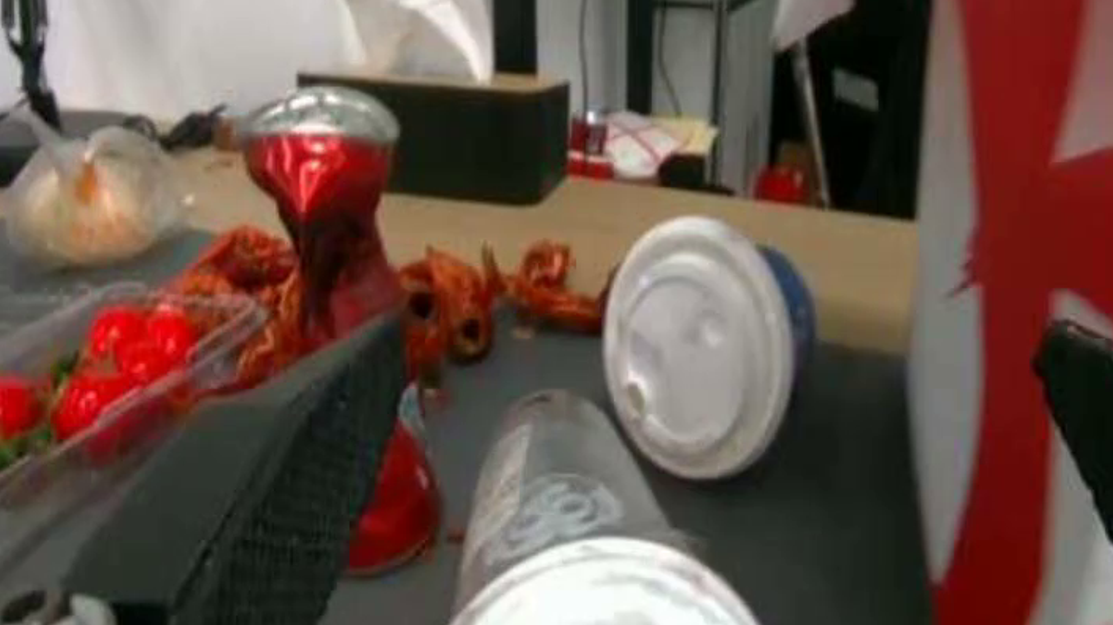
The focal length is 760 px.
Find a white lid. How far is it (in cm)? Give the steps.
Location: (696, 314)
Endpoints: (603, 347), (794, 347)
Apparent size = 794 - 603 = 191 px
Physical size ≈ 8.9 cm
Depth = focal length · physical size / apparent size = 760 · 8.9 / 191 = 35.4 cm
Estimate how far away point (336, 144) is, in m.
0.25
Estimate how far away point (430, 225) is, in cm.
63.6
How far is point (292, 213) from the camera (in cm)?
24.8
